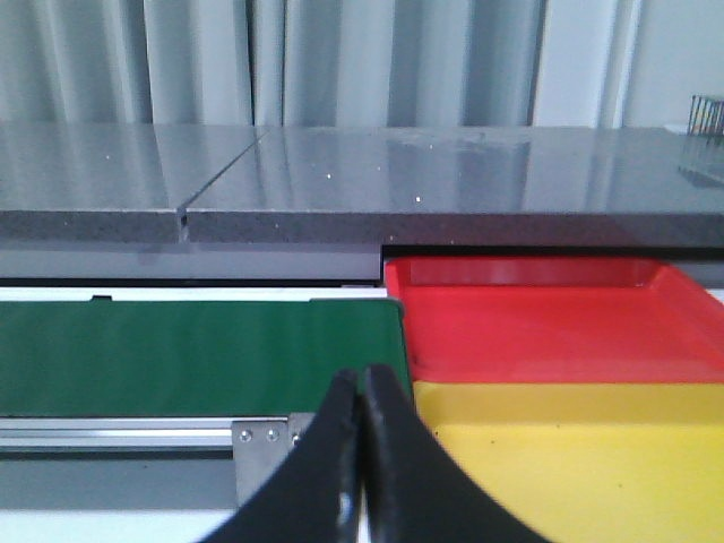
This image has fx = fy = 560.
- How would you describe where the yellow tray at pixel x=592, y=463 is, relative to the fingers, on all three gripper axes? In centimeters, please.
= 15.7 right; 19.8 down; 21.8 forward
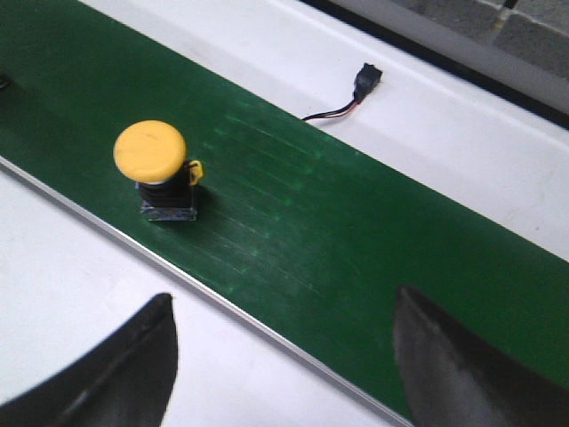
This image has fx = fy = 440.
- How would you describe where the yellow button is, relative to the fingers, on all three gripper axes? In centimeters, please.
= 7.1 left; 1.9 up; 12.5 forward
